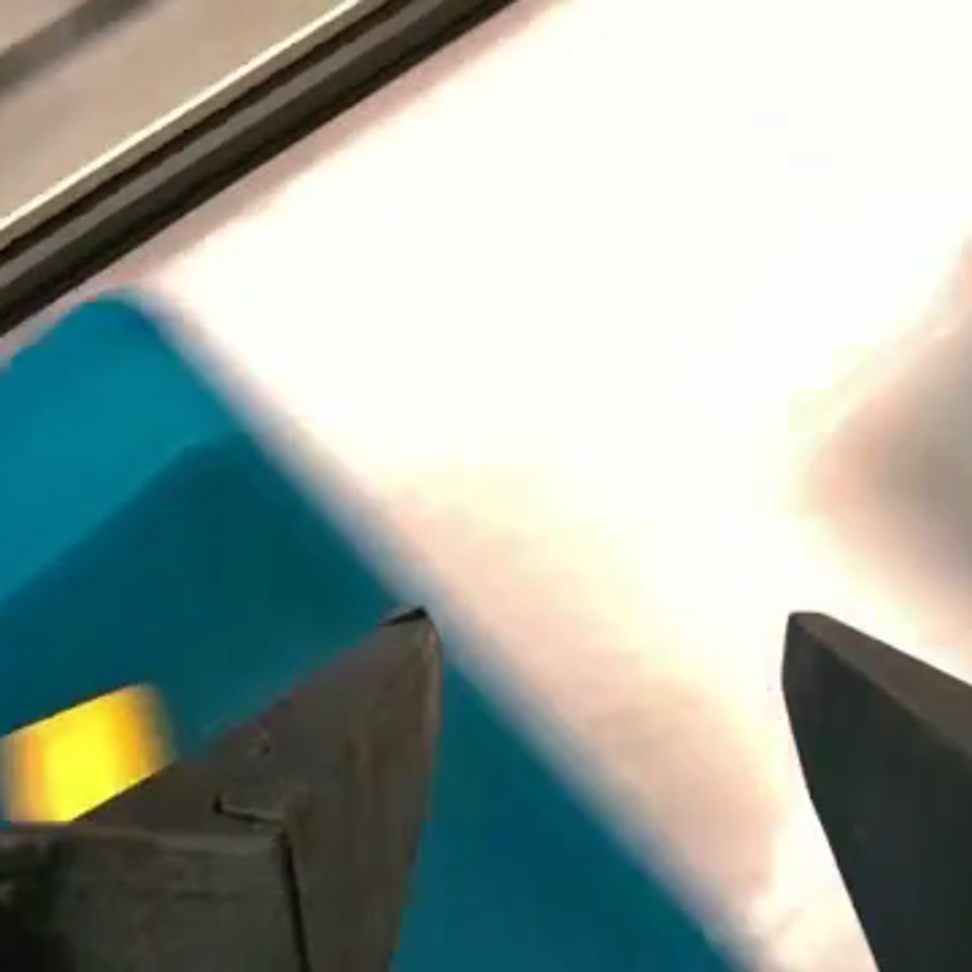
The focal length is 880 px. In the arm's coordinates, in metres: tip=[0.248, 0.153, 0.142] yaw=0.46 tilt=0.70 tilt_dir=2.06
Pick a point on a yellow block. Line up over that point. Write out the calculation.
Yellow block: pixel (85, 751)
Spot straight below the gripper: (585, 742)
Gap right in the picture ≈ -0.141 m
Gap up in the picture ≈ -0.004 m
Picture right, in the arm's axes = (cos(yaw), sin(yaw)) = (cos(0.46), sin(0.46)) = (0.896, 0.444)
Picture up, in the arm's axes = (-sin(yaw), cos(yaw)) = (-0.444, 0.896)
Move = gap right × picture right + gap up × picture up = -0.141 × (0.896, 0.444) + (-0.004) × (-0.444, 0.896) = (-0.125, -0.066) m
New position = tip + move = (0.248, 0.153) + (-0.125, -0.066) = (0.123, 0.087) m
Distance to move = √((-0.125)² + (-0.066)²) = 0.141 m
Lined up before the move (within 0.02 m)? 0.141 ≥ 0.02, so no
